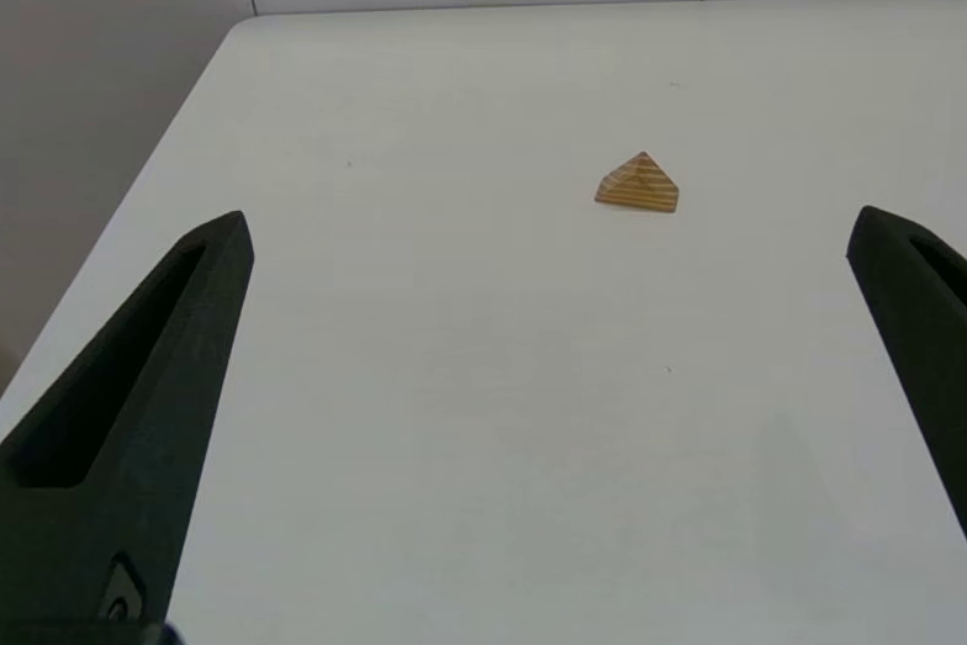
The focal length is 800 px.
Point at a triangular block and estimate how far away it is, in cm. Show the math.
Position in the image: (637, 185)
Edges: (608, 175), (676, 185)
Size in the image = sqrt((676 - 608)**2 + (185 - 175)**2) = 69 px
Real size ~ 4.1 cm
Distance from the camera = focal length * real size / size in the image = 800 * 4.1 / 69 = 47.5 cm
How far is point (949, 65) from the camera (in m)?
0.59
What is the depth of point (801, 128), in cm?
53.7
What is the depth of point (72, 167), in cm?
83.0
